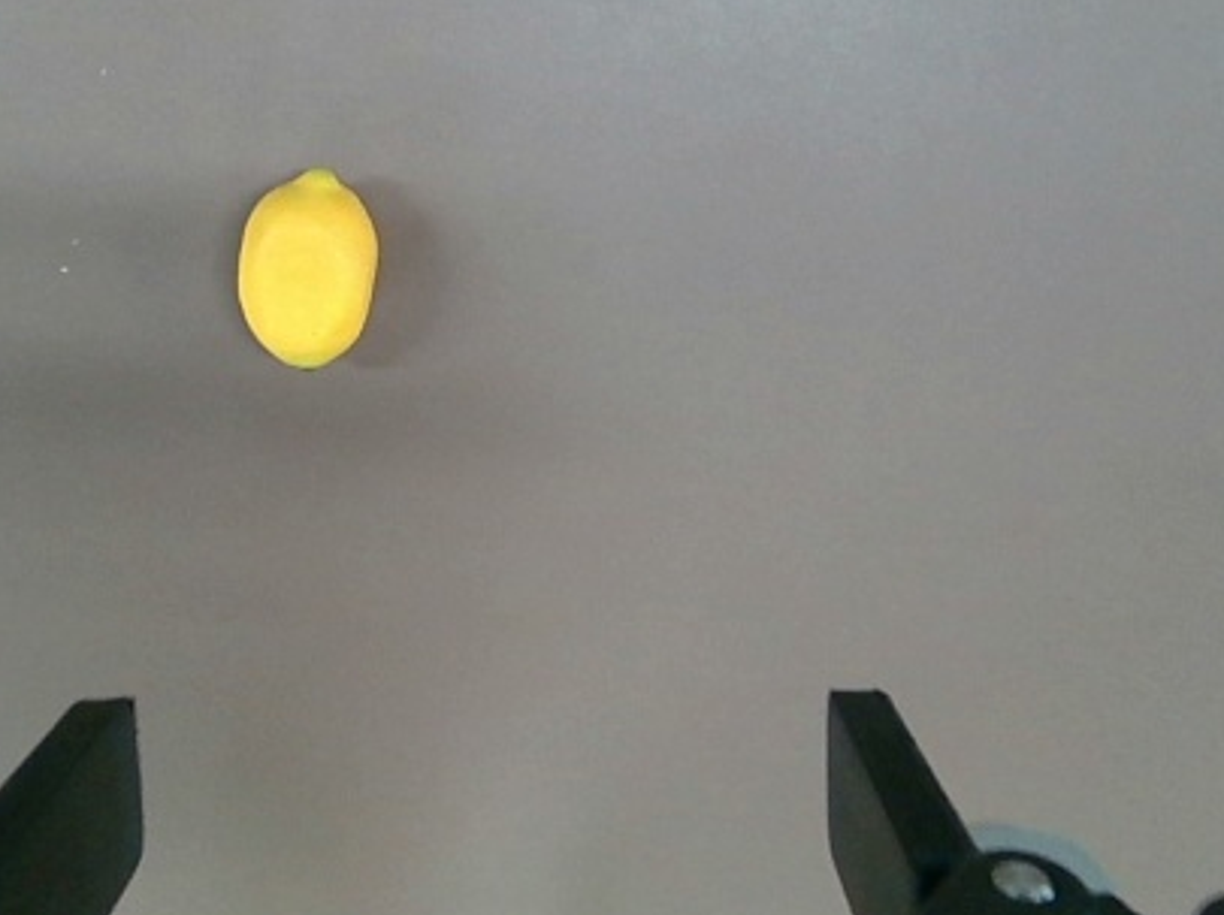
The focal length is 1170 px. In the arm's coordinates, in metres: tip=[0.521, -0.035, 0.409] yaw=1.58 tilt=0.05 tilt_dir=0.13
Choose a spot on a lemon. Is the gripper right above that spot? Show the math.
Lemon: pixel (306, 261)
Spot straight below the gripper: (524, 270)
Gap right in the image: about -0.095 m
Gap up in the image: about 0.013 m
Image right, in the arm's axes = (cos(yaw), sin(yaw)) = (cos(1.58), sin(1.58)) = (-0.009, 1.000)
Image up, in the arm's axes = (-sin(yaw), cos(yaw)) = (-1.000, -0.009)
Move = gap right * image right + gap up * image up = -0.095 * (-0.009, 1.000) + 0.013 * (-1.000, -0.009) = (-0.012, -0.095) m
Goal = tip + move = (0.521, -0.035) + (-0.012, -0.095) = (0.509, -0.130) m
Distance to move = sqrt((-0.012)^2 + (-0.095)^2) = 0.096 m
Lined up (within 0.02 m)? 0.096 >= 0.02, so no
